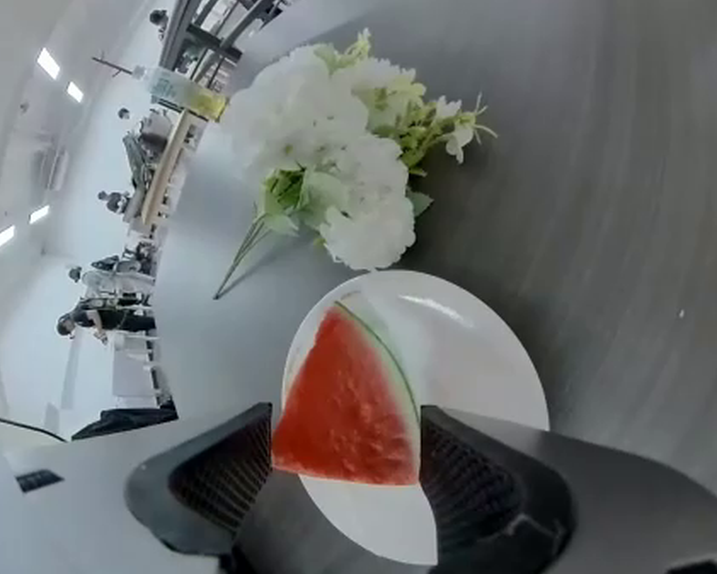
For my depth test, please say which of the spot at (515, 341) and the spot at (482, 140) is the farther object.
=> the spot at (482, 140)
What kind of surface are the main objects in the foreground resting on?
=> They are on a smooth grey tabletop.
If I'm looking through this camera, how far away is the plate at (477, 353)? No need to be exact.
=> 10 cm
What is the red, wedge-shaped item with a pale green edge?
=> A watermelon slice
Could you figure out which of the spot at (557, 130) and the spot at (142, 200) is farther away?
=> the spot at (142, 200)
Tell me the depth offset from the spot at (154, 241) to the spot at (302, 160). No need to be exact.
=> -474 cm
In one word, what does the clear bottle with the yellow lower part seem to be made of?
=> Plastic
